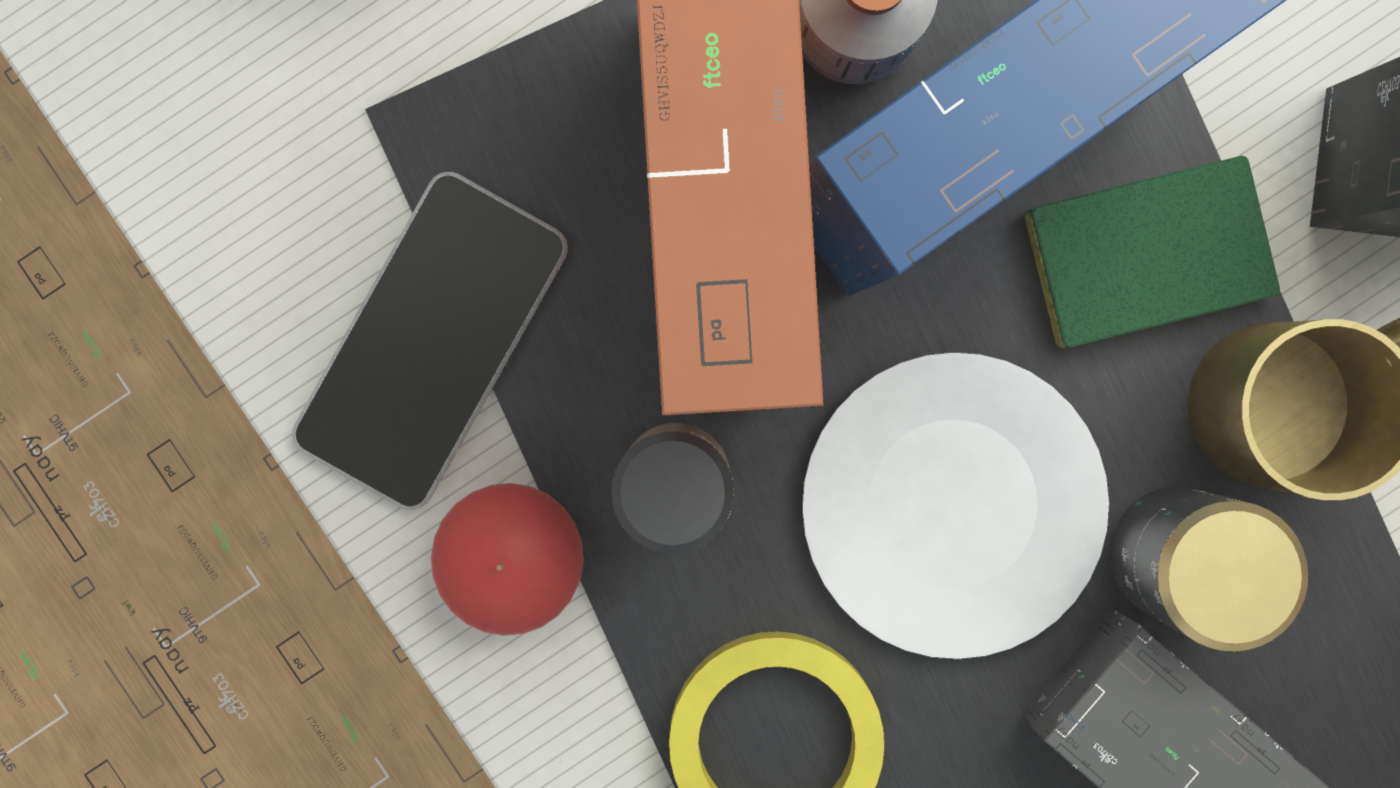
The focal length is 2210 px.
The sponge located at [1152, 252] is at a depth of 1.060 m.
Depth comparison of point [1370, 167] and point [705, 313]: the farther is point [1370, 167].
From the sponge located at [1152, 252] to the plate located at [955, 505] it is 0.155 m.
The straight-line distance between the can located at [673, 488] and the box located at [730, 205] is 0.224 m.
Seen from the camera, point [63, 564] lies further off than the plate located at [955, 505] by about 0.842 m.
